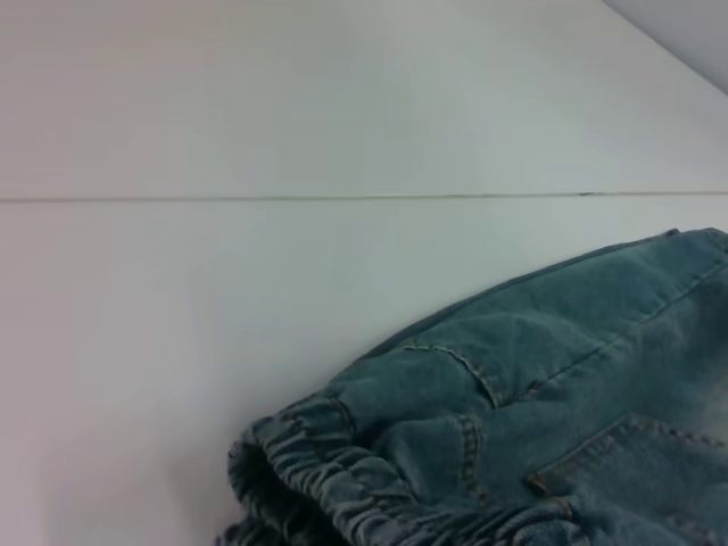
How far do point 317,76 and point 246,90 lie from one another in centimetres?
8.4

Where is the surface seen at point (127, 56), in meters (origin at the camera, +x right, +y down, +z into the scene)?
(-0.174, -0.168, 0.535)

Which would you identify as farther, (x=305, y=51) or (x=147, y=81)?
(x=305, y=51)

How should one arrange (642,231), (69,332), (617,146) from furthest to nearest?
(617,146), (642,231), (69,332)

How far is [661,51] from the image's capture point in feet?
3.44

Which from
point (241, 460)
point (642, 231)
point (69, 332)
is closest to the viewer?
point (241, 460)

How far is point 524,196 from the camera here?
0.58 metres

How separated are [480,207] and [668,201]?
23.0cm

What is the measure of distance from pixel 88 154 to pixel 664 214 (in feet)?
1.60

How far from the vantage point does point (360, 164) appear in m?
0.53

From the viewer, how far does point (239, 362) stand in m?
0.35

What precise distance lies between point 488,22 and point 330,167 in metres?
0.48

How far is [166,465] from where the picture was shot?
0.965 ft

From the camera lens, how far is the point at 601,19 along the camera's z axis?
1.07 meters

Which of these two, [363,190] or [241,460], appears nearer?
[241,460]

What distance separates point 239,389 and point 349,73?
394 mm

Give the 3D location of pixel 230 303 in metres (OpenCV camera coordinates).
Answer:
(-0.068, 0.015, 0.376)

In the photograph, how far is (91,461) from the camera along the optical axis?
28.5 centimetres

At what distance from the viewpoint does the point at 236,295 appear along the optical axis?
382 mm

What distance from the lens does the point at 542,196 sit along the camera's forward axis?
586 mm

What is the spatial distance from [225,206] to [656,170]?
1.549 ft

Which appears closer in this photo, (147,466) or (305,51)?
(147,466)

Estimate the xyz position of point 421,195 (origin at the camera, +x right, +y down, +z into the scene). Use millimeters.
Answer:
(49, -62, 523)
